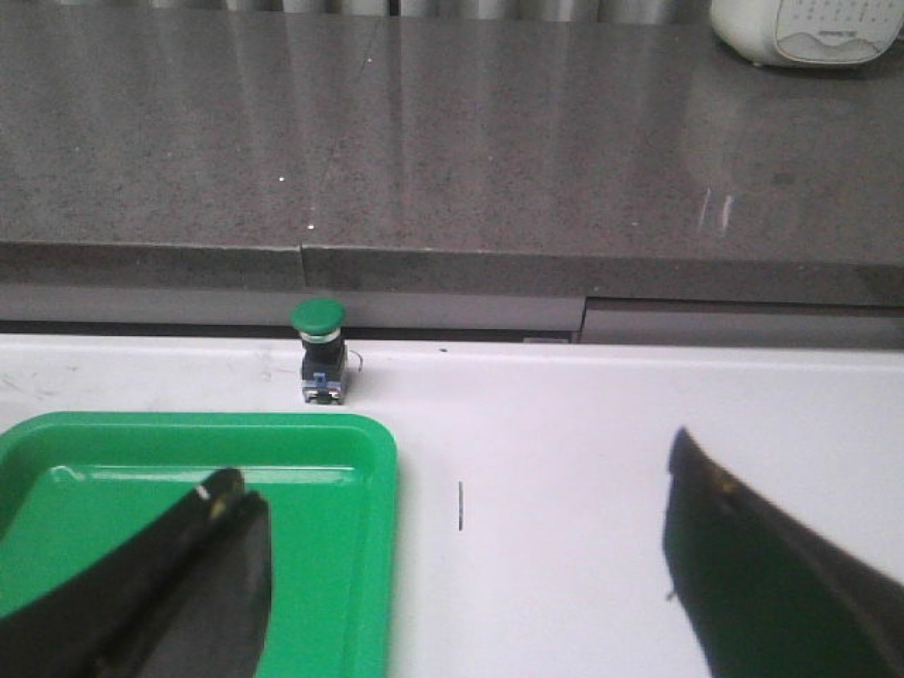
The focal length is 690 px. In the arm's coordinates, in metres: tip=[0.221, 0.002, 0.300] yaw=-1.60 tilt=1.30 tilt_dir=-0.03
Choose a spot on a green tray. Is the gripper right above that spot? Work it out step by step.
Green tray: pixel (86, 476)
Where the gripper would land: below the image
Offset right in the image ≈ -0.250 m
Offset up in the image ≈ 0.244 m
Image right, in the arm's axes = (cos(yaw), sin(yaw)) = (cos(-1.60), sin(-1.60)) = (-0.029, -1.000)
Image up, in the arm's axes = (-sin(yaw), cos(yaw)) = (1.000, -0.029)
Move = offset right × image right + offset up × image up = -0.250 × (-0.029, -1.000) + 0.244 × (1.000, -0.029) = (0.251, 0.243) m
New position = tip + move = (0.221, 0.002) + (0.251, 0.243) = (0.472, 0.245) m
Distance to move = √(0.251² + 0.243²) = 0.349 m
Lined up (within 0.02 m)? 0.349 ≥ 0.02, so no
